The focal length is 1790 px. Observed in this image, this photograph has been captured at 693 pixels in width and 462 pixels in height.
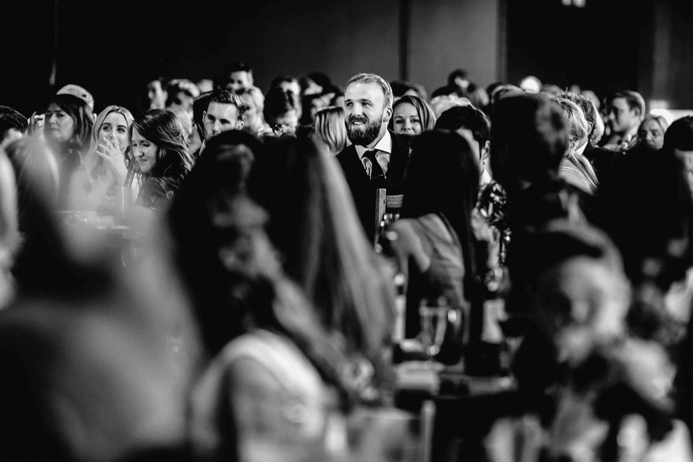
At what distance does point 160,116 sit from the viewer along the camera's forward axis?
950 centimetres

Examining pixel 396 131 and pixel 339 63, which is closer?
pixel 396 131

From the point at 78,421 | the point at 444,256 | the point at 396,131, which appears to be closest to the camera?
the point at 78,421

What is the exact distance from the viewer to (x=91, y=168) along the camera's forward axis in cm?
1103

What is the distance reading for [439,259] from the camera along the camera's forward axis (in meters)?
6.15

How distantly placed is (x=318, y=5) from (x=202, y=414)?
1804 centimetres

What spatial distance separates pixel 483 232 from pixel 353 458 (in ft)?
8.77

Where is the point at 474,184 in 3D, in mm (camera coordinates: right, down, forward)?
(441, -160, 6176)

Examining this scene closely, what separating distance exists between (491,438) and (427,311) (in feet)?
2.23

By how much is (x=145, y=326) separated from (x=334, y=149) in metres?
6.05

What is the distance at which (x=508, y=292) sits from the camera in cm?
543

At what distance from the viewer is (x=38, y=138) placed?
5.38 meters

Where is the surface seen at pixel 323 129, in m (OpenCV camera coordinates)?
(-0.14, -0.62, 10.88)

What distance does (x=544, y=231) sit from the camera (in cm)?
496

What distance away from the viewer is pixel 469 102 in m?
13.3

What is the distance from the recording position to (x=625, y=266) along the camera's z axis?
5.05 meters

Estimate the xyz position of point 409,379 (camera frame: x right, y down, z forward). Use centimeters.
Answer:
(18, 42, 505)

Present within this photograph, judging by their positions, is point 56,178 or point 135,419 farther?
point 56,178

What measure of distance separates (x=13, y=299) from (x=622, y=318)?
5.11 ft

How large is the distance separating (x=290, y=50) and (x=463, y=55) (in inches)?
92.1

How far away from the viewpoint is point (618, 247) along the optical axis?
16.7 ft

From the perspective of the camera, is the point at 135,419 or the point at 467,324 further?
the point at 467,324

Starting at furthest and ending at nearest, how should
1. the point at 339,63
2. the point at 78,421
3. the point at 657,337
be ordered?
the point at 339,63
the point at 657,337
the point at 78,421
